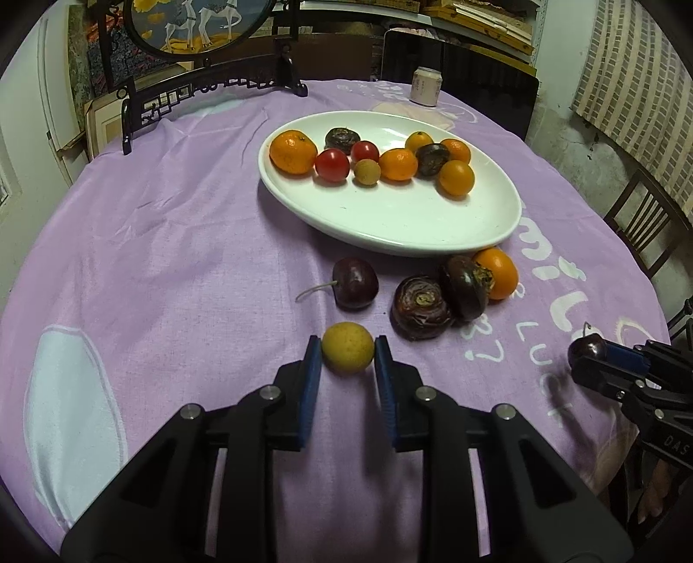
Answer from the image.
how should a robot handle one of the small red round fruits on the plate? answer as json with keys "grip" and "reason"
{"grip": "gentle", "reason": "it looks soft and could get squashed or roll away"}

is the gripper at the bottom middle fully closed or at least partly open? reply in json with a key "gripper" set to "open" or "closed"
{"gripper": "open"}

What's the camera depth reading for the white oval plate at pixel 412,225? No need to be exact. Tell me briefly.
About 8 inches.

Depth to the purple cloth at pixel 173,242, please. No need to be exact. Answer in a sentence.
The purple cloth at pixel 173,242 sits about 7 inches away.

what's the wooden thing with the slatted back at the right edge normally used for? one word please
sitting

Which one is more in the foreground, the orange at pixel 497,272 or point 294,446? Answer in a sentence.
It's point 294,446.

